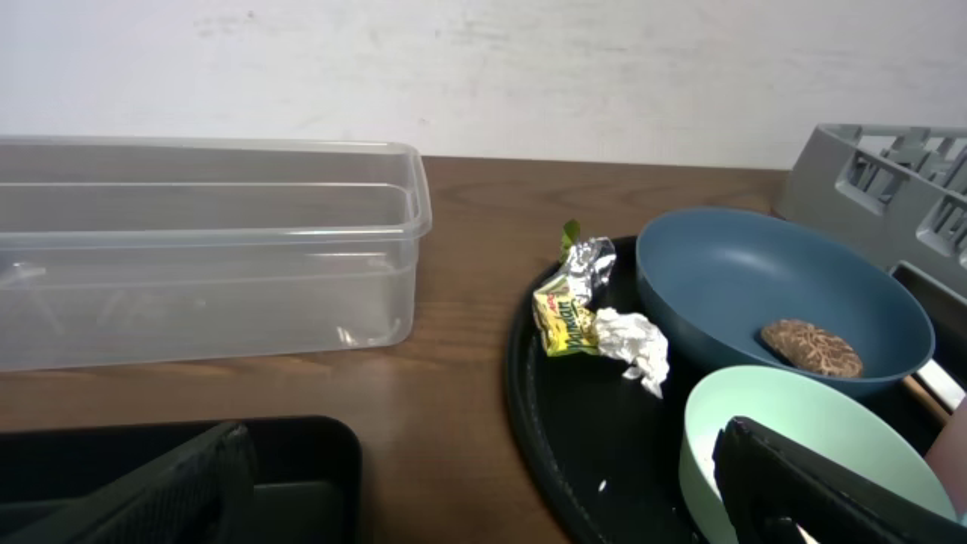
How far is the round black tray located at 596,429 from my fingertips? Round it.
21 cm.
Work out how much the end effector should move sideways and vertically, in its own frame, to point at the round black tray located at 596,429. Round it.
7 cm right and 14 cm down.
